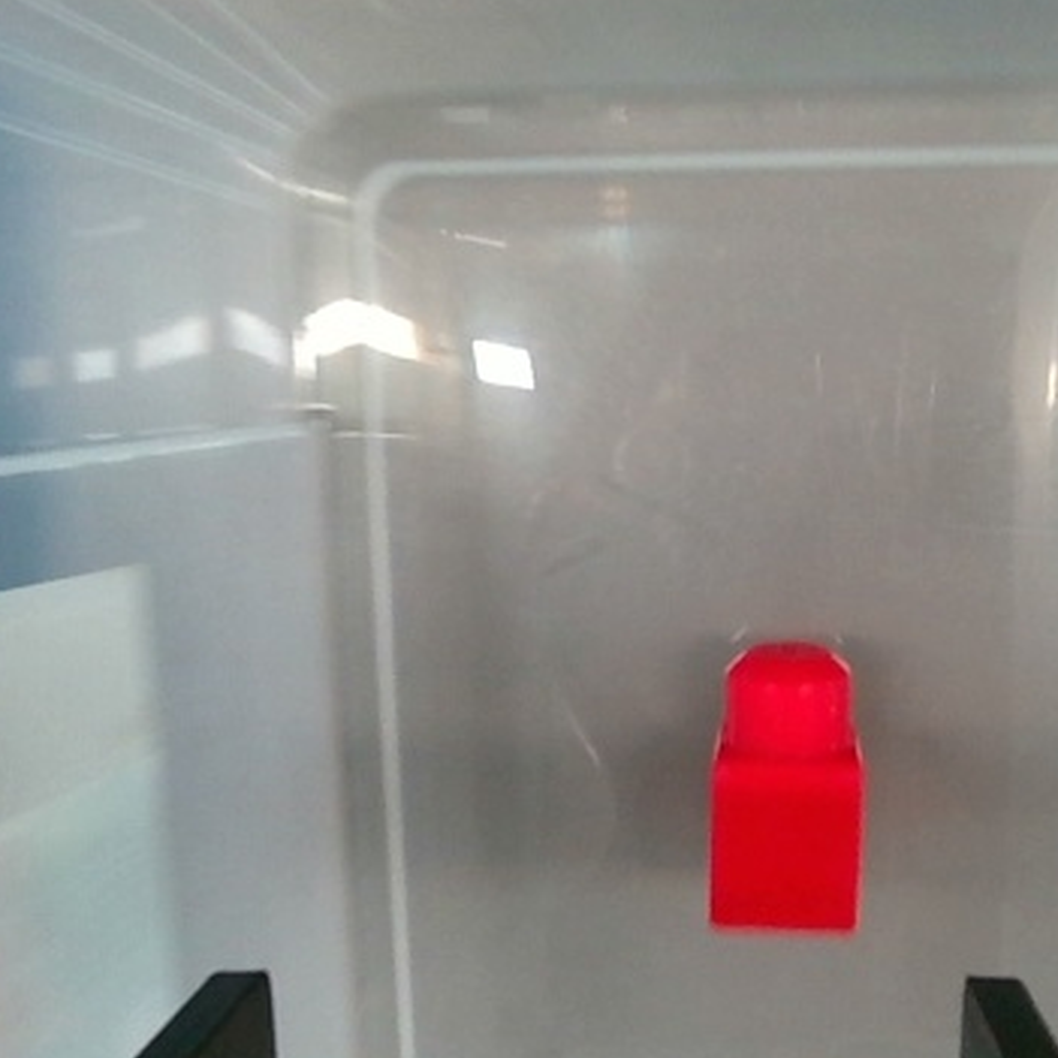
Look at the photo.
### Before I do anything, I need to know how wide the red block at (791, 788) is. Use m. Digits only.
0.031

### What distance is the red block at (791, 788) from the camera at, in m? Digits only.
0.233

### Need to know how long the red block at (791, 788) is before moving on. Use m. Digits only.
0.061

